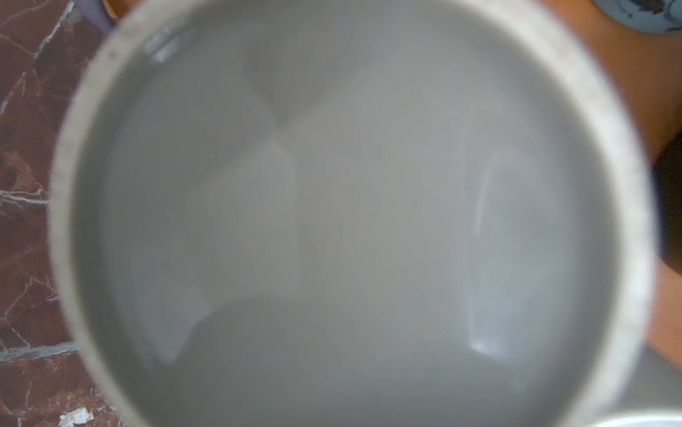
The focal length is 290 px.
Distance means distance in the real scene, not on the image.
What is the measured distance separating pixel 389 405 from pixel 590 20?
0.165 m

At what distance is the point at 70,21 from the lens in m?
0.135

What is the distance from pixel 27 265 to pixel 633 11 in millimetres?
337

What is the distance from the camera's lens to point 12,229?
0.167 metres

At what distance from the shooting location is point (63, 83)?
0.143m

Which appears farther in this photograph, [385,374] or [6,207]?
[6,207]

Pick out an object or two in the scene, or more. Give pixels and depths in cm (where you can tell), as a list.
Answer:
- orange tray [639, 84]: 13.4 cm
- grey mug [346, 205]

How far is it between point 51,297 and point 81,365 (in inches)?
1.93

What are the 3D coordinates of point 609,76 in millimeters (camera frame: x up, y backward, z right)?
(55, -134, 113)

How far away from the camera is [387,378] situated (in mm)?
37

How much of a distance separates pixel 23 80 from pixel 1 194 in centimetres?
7.0

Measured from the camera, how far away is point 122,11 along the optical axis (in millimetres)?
127

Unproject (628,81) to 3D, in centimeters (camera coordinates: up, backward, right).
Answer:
(5.2, -13.4, 12.0)

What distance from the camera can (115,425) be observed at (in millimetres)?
202

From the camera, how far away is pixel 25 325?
0.605ft

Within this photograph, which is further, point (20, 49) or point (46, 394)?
point (46, 394)

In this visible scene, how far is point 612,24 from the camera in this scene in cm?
12.9

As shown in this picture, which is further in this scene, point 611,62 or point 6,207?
point 6,207
